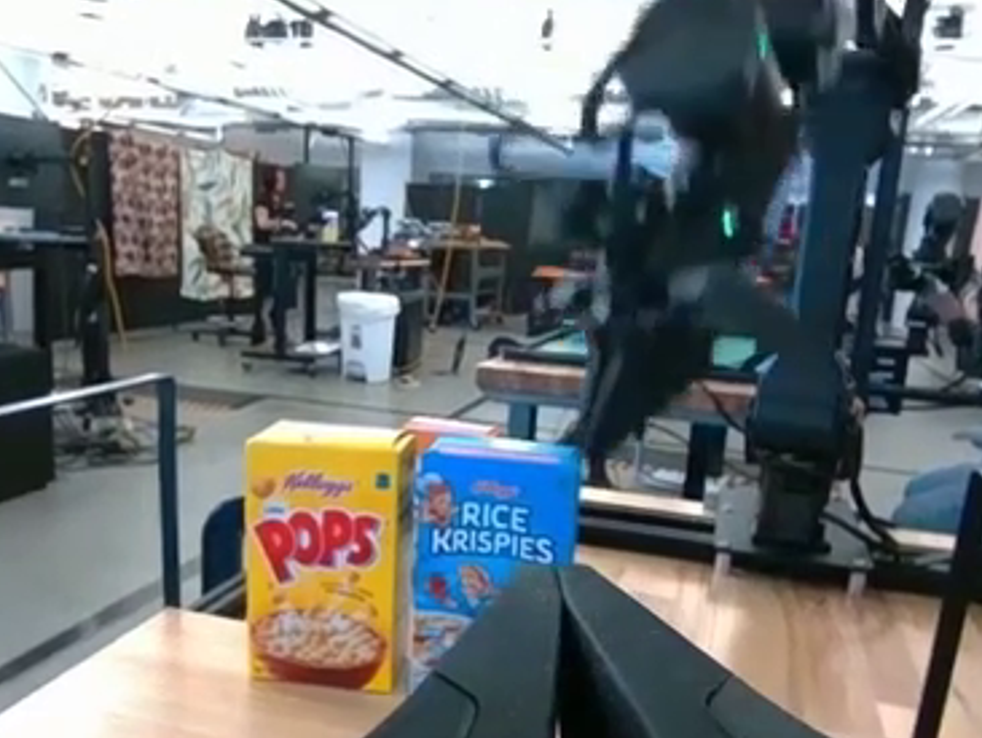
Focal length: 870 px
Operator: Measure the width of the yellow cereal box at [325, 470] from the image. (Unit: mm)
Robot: 77 millimetres
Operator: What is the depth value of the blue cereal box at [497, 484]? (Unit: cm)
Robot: Its depth is about 38.2 centimetres.
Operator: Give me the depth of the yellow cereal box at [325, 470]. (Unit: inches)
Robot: Roughly 15.4 inches from the viewpoint.
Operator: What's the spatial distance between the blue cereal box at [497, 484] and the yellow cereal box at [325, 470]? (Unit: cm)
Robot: Around 7.8 centimetres, point to point.
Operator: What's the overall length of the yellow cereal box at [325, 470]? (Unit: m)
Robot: I'd say 0.123 metres.
